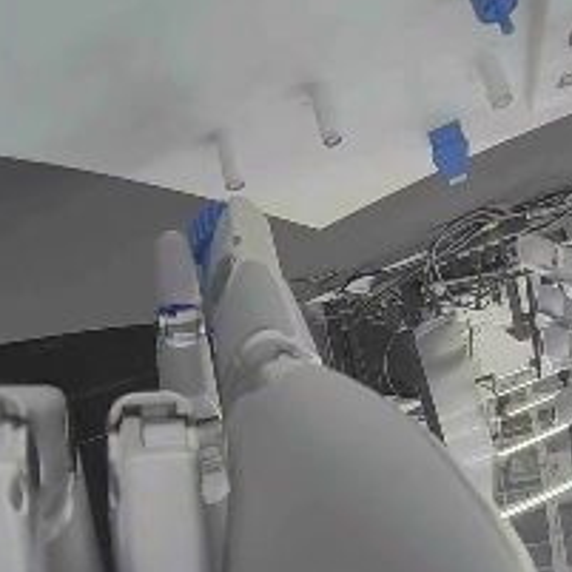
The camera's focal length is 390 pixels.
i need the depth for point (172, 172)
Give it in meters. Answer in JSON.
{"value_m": 0.159}
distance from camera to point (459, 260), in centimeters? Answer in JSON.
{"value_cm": 58.8}
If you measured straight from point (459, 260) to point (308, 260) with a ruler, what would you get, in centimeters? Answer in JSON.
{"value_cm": 30.9}
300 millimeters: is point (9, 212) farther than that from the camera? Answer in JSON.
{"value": false}
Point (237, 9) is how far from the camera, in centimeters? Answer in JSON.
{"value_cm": 9.6}
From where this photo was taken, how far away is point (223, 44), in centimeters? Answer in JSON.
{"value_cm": 10.6}
